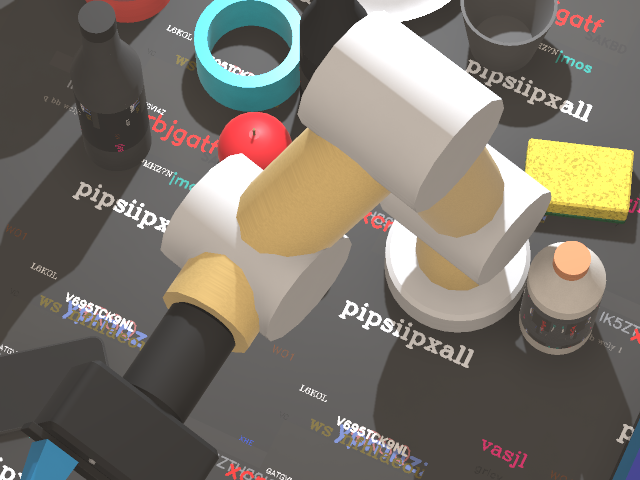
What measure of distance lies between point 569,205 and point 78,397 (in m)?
0.59

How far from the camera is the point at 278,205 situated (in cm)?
166.1

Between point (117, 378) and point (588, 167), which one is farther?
point (588, 167)

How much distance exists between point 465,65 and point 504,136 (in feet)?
0.26

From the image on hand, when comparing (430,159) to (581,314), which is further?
(581,314)

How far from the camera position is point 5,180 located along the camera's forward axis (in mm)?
2097

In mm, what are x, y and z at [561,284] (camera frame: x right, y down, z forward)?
(197, 36, 1932)

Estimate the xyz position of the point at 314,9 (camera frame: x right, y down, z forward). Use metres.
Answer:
(-0.005, -0.192, 1.970)

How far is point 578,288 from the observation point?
1.93 metres

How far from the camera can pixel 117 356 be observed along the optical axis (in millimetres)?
2032

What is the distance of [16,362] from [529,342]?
440 millimetres

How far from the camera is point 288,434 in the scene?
78.96 inches

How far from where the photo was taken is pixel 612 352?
6.680ft

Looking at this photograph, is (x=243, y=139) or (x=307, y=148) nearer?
(x=307, y=148)

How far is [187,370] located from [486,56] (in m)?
0.56

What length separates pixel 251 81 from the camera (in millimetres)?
2083

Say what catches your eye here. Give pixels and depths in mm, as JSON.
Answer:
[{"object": "bottle", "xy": [562, 297], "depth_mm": 1938}, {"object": "sponge", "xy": [582, 179], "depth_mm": 2069}]

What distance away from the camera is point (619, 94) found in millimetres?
2133
